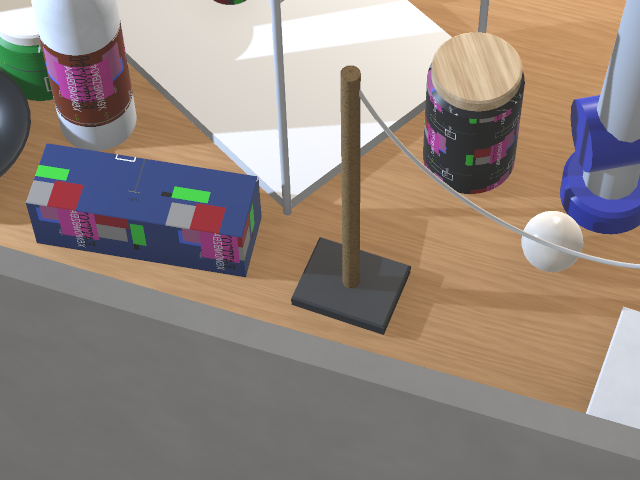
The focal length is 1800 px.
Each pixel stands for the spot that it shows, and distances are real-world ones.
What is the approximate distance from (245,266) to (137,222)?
4.32 inches

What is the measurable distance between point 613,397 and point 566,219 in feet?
0.562

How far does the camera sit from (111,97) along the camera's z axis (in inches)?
67.26

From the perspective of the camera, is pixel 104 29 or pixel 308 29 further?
pixel 308 29

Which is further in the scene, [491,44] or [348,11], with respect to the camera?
[348,11]

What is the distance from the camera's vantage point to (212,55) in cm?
181.0

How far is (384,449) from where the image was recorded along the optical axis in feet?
3.858

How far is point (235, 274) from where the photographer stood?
1685 millimetres

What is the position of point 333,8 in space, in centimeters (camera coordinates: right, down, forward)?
(1.4, -23.6, 184.1)

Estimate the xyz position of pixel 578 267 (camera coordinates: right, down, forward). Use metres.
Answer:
(0.242, 0.026, 1.687)

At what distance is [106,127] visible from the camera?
1.740 meters

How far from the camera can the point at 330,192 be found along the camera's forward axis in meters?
1.737

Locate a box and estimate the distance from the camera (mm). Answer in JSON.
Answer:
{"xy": [145, 209], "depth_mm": 1646}

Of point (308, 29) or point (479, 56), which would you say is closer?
point (479, 56)

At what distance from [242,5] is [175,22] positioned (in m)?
0.071

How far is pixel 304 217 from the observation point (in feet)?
5.650

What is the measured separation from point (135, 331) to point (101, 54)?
1.817ft

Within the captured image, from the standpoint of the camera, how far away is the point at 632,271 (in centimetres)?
168.3
